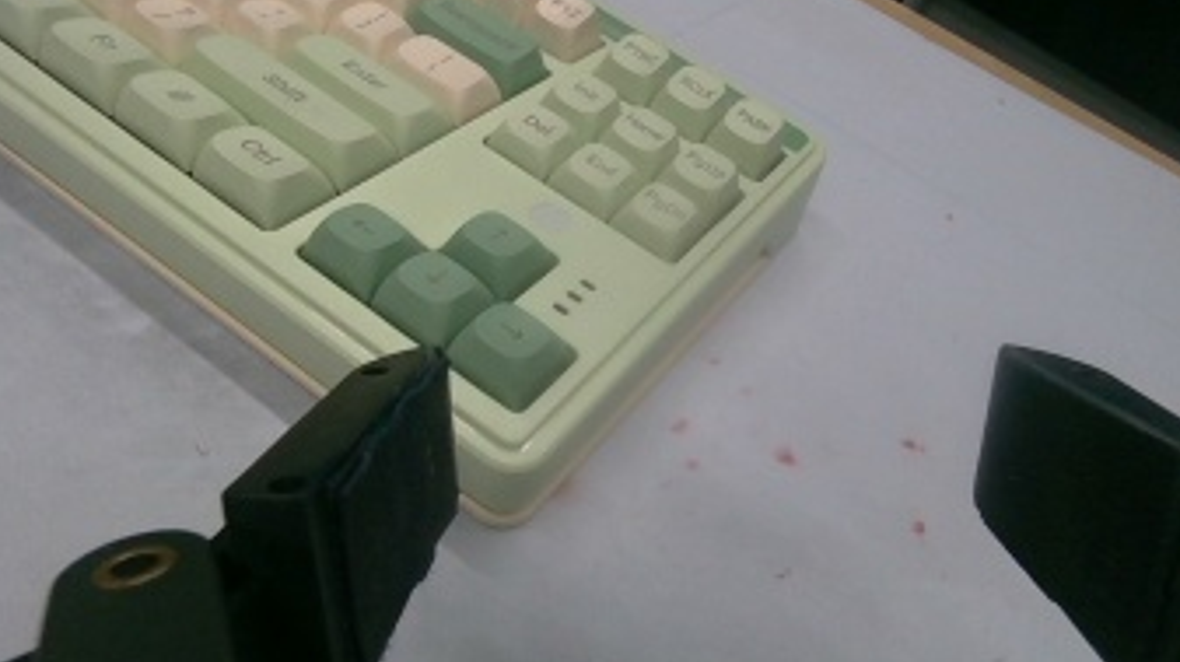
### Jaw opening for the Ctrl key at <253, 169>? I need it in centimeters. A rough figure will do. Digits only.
2

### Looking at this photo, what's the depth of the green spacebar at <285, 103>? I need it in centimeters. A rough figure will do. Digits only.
17

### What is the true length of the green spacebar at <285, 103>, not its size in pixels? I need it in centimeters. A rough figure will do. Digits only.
5

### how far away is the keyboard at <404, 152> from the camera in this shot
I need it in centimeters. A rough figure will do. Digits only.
18

